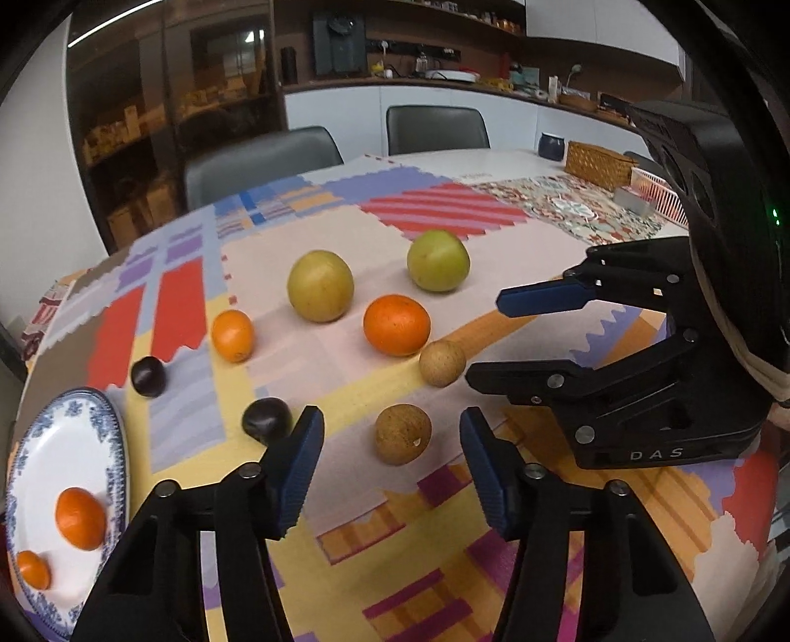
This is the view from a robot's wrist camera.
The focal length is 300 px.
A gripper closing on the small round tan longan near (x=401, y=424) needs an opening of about 26 millimetres.
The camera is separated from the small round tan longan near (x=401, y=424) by 132 millimetres.
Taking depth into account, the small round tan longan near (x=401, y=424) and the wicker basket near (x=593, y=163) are 804 millimetres apart.
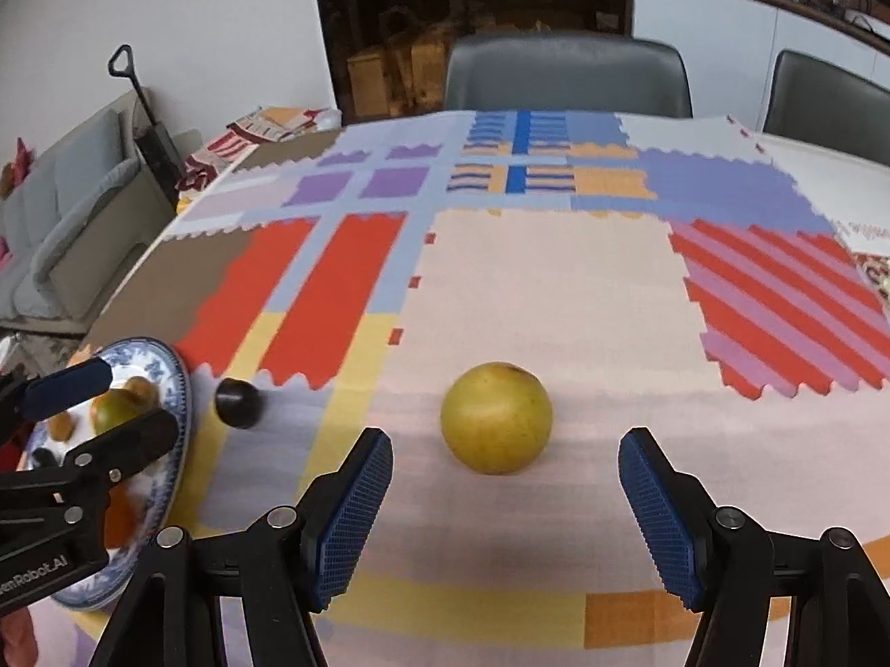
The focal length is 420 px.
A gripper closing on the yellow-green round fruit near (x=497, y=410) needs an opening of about 46 millimetres.
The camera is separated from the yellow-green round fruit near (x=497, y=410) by 160 millimetres.
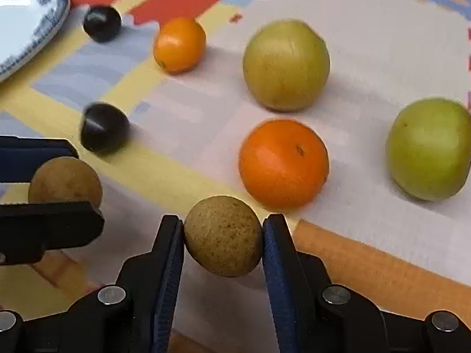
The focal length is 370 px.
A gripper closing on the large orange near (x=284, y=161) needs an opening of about 38 millimetres.
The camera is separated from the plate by 304 millimetres.
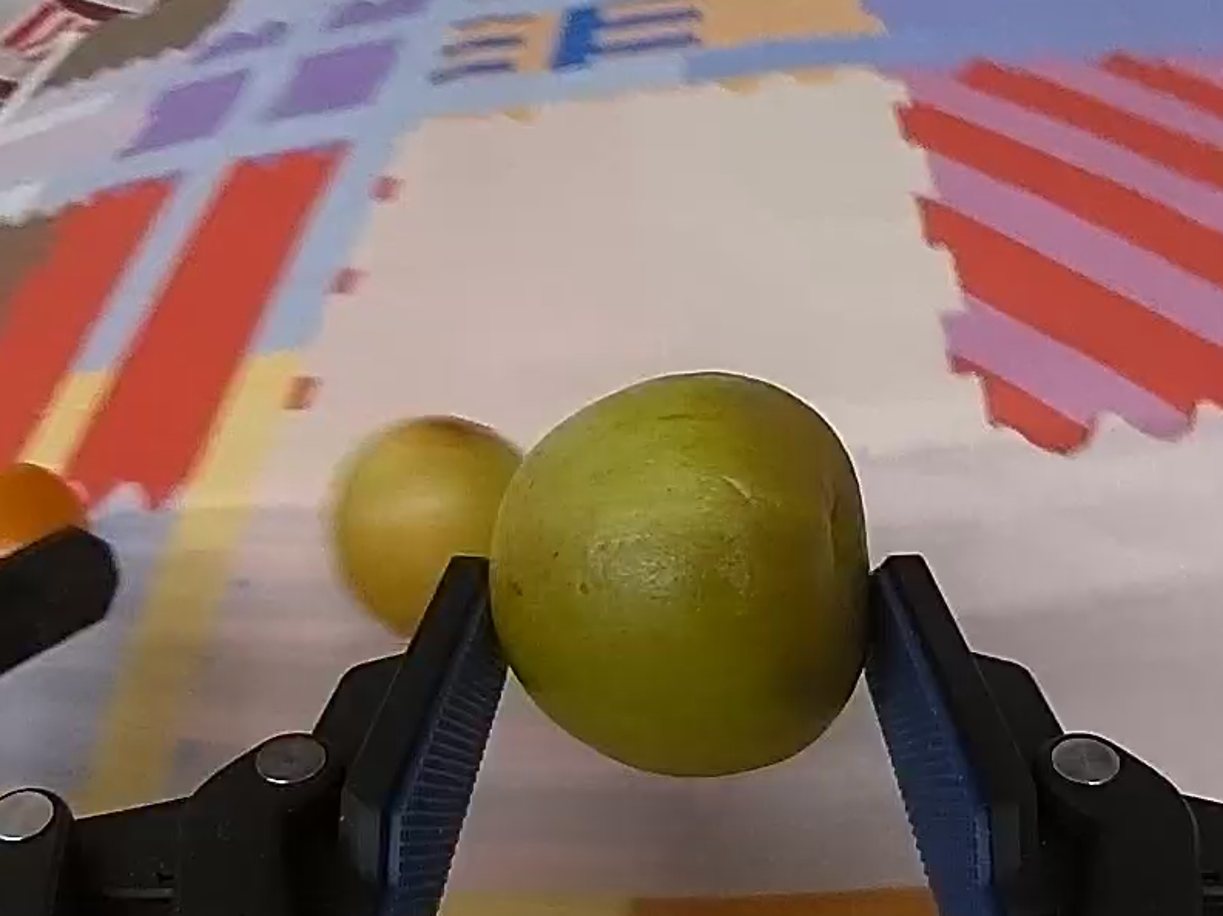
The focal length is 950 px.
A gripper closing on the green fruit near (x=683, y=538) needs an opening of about 43 millimetres.
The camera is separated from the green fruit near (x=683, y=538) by 96 millimetres.
